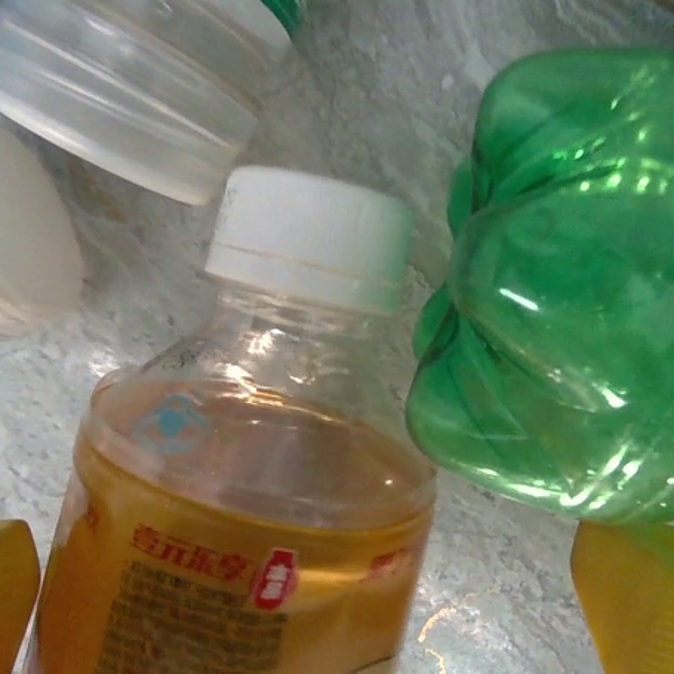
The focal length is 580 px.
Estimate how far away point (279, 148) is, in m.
0.12
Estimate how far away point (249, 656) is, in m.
0.07
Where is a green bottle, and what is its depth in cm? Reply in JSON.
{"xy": [585, 252], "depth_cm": 6.6}
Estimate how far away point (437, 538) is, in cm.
12.1
